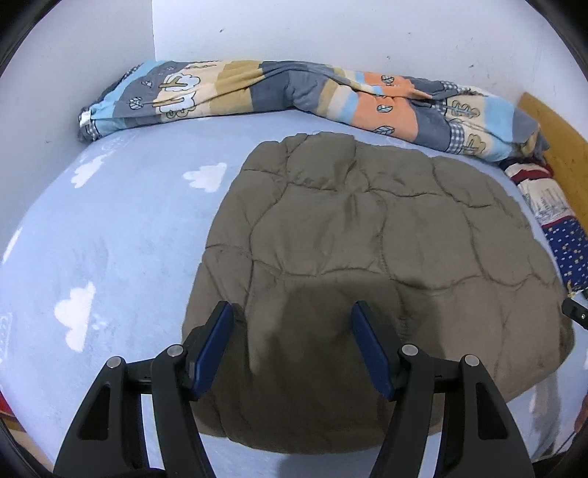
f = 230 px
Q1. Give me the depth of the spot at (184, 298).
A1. I'd estimate 20.3 cm.

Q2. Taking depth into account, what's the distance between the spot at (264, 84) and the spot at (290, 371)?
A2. The distance is about 59.5 cm.

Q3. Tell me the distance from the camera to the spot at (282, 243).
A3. 15.7 cm.

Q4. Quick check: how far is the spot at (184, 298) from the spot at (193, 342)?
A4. That's roughly 14.3 cm.

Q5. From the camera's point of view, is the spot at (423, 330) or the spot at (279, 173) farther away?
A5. The spot at (279, 173), I'd say.

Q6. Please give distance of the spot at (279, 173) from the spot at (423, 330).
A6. approx 17.8 cm

